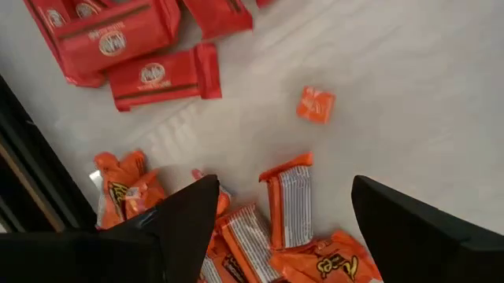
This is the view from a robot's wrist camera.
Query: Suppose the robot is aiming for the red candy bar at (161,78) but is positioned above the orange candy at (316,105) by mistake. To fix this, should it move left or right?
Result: Left.
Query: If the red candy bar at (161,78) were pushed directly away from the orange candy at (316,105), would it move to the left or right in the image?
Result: Left.
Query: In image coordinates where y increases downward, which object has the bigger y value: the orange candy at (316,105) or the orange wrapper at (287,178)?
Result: The orange wrapper.
